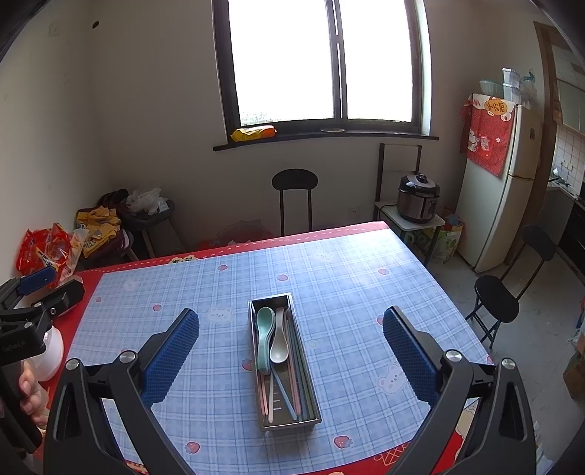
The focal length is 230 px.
### In this picture, how far from the camera is the surface at 212,252? [feet] No need to be exact.
2

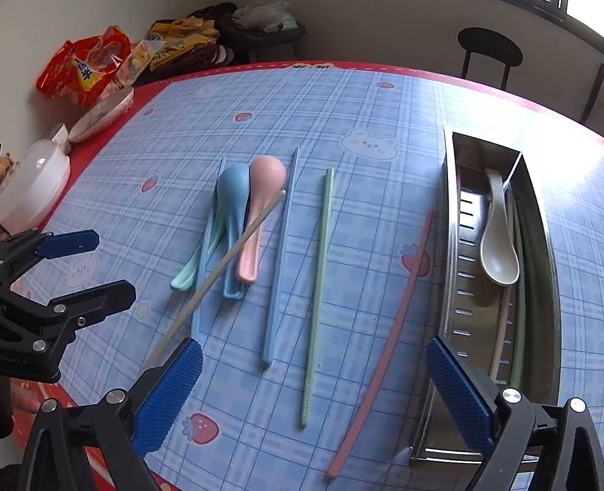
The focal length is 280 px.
### In this picture, how far from the camera is the surface at 135,60? [feet] No need to be exact.
2

